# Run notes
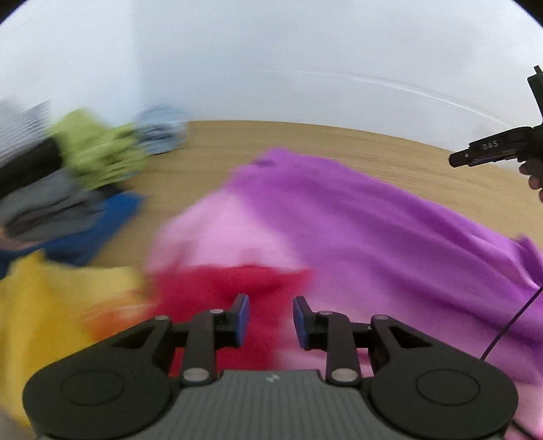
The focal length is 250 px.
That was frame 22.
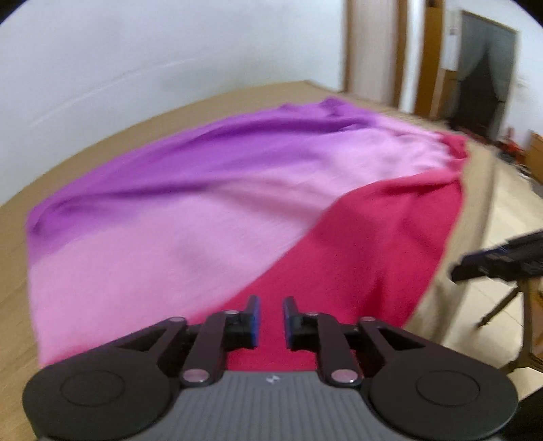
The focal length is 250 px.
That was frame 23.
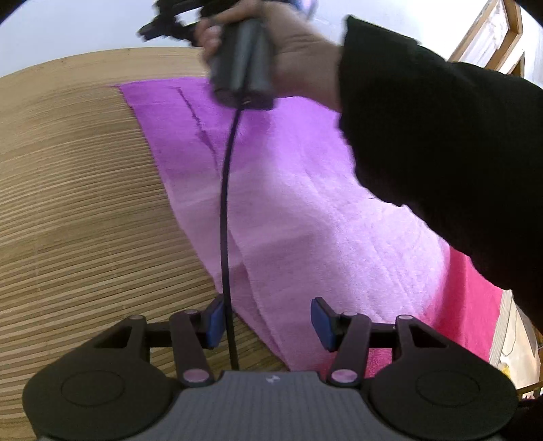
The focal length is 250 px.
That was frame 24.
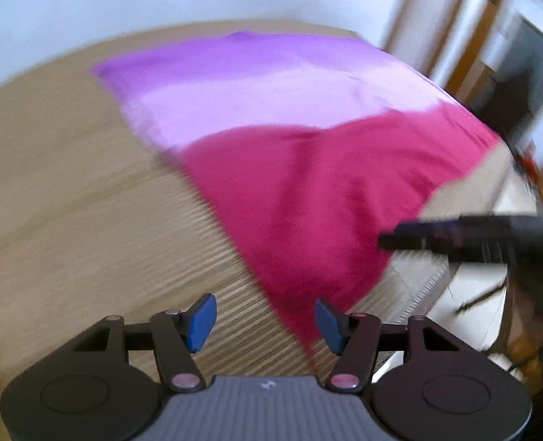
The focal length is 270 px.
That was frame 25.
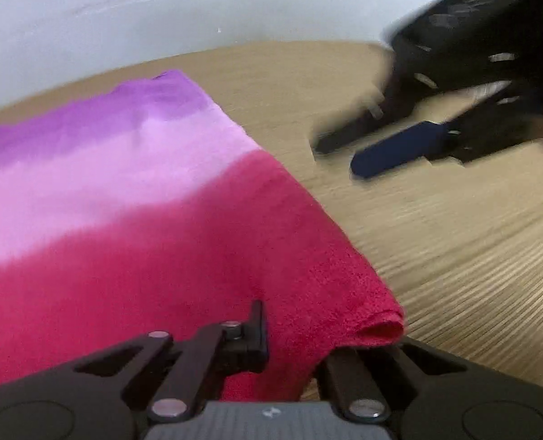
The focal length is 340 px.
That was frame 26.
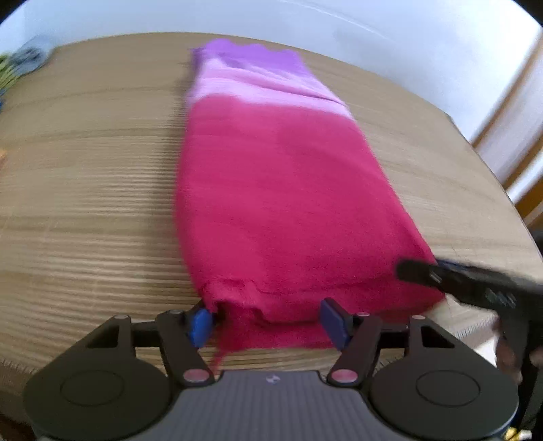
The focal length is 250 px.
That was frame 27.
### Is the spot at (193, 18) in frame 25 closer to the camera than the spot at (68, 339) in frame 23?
No

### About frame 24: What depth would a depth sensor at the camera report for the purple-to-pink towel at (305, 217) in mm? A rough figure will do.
About 229 millimetres

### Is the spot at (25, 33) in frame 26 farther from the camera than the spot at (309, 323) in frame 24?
Yes

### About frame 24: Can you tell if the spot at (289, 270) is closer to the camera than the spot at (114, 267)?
No

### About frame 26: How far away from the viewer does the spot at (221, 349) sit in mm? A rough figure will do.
About 90 millimetres

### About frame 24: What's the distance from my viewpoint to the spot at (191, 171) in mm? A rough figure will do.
About 213 millimetres

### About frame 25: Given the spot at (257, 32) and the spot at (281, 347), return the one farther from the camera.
The spot at (257, 32)

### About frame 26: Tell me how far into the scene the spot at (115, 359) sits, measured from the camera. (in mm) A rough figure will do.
About 79 millimetres

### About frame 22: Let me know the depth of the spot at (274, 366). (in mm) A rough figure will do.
About 201 millimetres

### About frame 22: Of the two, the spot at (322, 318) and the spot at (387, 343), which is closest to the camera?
The spot at (387, 343)

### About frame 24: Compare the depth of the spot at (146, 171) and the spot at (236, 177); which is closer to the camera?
The spot at (146, 171)

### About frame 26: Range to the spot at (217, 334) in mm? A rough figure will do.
About 94 millimetres

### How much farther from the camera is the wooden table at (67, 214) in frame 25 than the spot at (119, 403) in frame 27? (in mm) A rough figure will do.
178 millimetres

